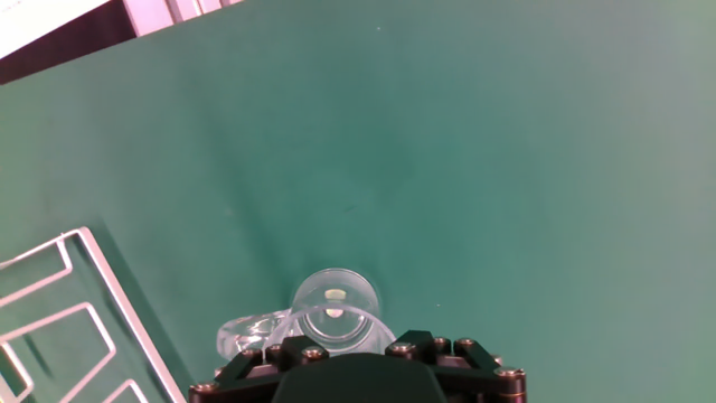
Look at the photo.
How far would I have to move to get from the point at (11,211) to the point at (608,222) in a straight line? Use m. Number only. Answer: 0.500
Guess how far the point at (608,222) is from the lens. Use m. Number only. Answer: 0.434
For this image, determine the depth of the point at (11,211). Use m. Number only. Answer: 0.418
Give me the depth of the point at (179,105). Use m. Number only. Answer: 0.411
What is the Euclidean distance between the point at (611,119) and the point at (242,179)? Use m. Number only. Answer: 0.311
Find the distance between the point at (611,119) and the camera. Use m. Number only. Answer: 0.423
